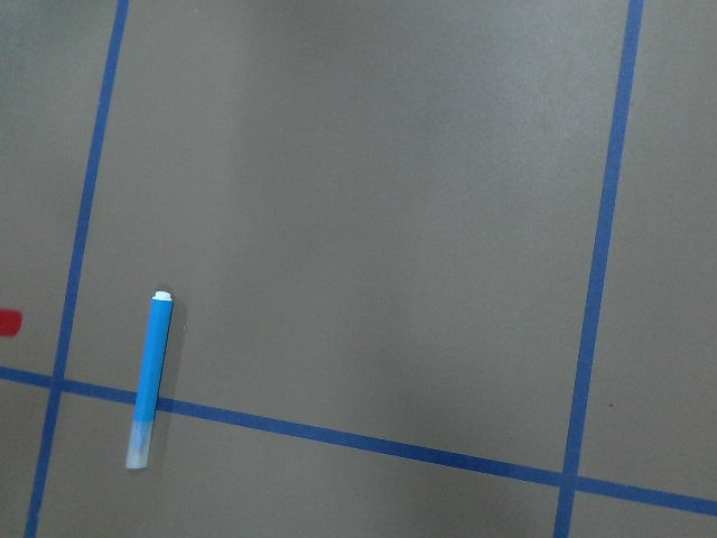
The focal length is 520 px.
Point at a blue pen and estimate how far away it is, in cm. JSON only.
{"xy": [160, 311], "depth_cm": 39.3}
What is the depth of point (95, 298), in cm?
41.3
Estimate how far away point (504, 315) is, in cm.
37.3
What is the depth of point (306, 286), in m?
0.393
